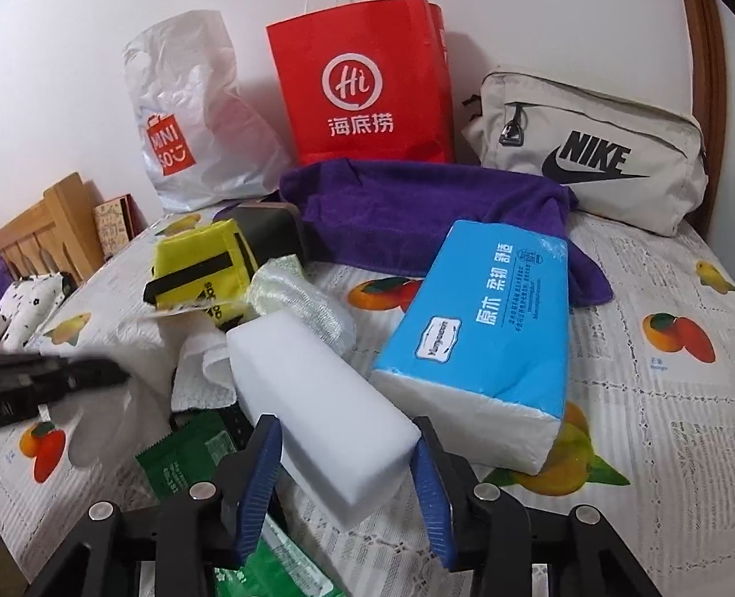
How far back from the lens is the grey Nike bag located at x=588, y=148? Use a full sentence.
The range from the camera to the grey Nike bag located at x=588, y=148 is 33.7 centimetres.
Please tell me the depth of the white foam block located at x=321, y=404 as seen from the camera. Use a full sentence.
Seen from the camera, the white foam block located at x=321, y=404 lies at a depth of 10.9 centimetres.
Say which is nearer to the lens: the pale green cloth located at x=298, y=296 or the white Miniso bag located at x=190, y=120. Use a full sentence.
Comparing how far the pale green cloth located at x=298, y=296 and the white Miniso bag located at x=190, y=120 are from the camera, the nearer is the pale green cloth.
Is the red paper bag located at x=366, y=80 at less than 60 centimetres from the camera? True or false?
True.
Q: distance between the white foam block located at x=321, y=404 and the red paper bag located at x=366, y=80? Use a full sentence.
In the real scene, the white foam block located at x=321, y=404 and the red paper bag located at x=366, y=80 are separated by 44.0 centimetres, point to point.
